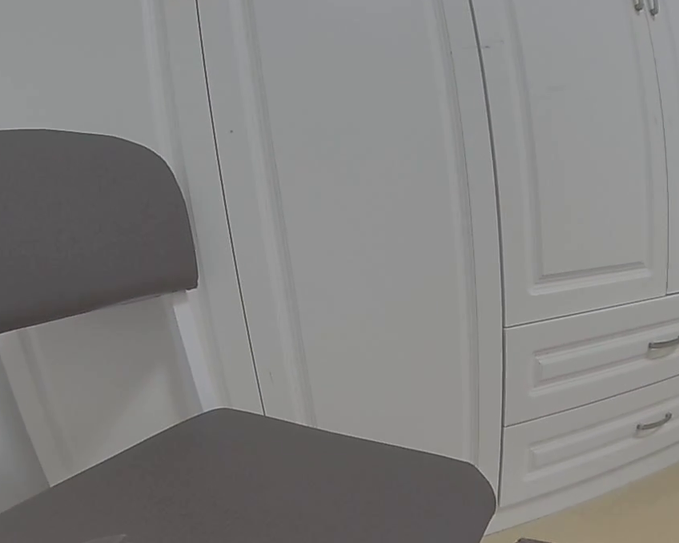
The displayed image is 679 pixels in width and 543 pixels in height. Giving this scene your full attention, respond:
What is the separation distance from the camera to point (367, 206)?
591 mm

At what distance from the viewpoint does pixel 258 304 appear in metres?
0.578

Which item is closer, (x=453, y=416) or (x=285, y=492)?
(x=285, y=492)

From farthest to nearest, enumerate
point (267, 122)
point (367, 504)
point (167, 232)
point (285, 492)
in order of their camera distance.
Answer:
point (267, 122) > point (167, 232) > point (285, 492) > point (367, 504)

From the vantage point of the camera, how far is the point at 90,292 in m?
0.397

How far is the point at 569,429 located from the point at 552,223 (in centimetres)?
39.3

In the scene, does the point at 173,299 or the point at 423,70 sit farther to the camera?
the point at 423,70

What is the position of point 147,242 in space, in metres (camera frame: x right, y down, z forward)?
(-0.223, -0.039, 0.461)

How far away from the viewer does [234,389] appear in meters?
0.584

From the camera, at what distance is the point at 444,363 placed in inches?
25.13

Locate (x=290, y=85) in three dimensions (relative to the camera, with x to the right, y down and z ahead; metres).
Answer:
(-0.065, -0.257, 0.554)

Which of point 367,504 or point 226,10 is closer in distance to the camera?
point 367,504

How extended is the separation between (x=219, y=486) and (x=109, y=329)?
0.335m

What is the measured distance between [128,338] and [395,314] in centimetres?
39.3

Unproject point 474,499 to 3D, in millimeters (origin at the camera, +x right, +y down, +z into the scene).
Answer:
(104, 167, 274)

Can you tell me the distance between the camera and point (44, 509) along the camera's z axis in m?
0.286

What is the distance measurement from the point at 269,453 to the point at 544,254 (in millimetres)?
535

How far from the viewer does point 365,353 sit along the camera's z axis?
2.015 ft

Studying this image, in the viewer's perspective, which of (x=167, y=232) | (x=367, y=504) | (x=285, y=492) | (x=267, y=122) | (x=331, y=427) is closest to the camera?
(x=367, y=504)

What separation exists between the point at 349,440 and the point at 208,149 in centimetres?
41.3

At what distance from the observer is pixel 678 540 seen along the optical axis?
1.868ft

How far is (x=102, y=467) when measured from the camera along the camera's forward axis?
0.362 metres

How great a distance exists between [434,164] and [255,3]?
1.116 feet
